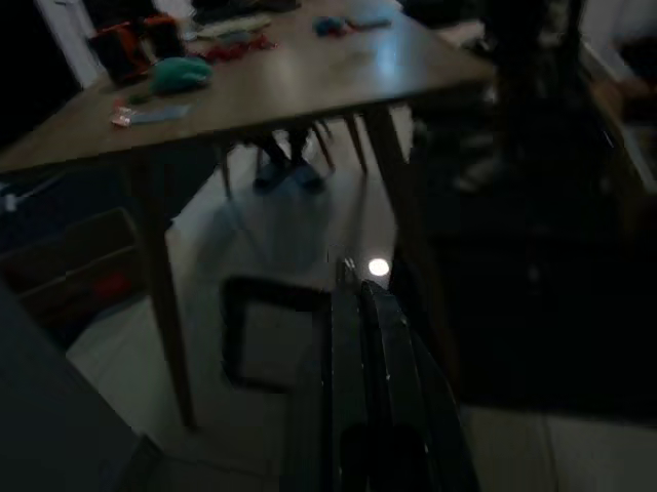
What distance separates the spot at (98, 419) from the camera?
827 millimetres
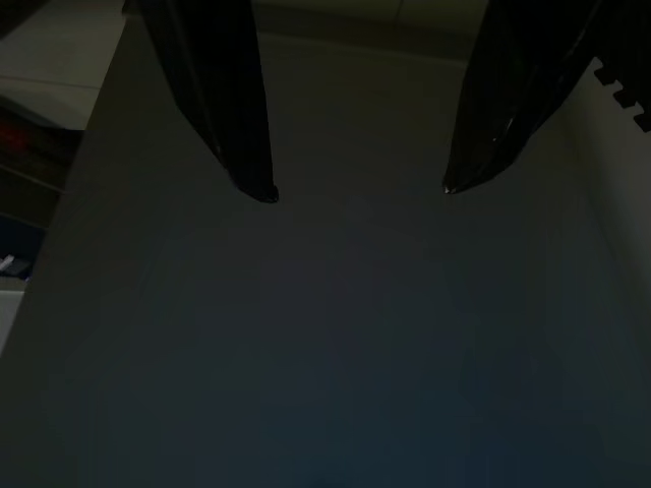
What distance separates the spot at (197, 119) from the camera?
80 millimetres
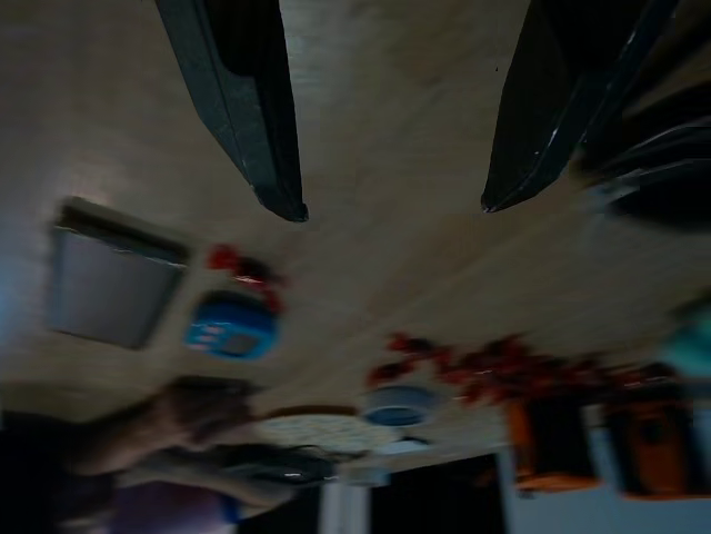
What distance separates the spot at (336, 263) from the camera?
263 millimetres
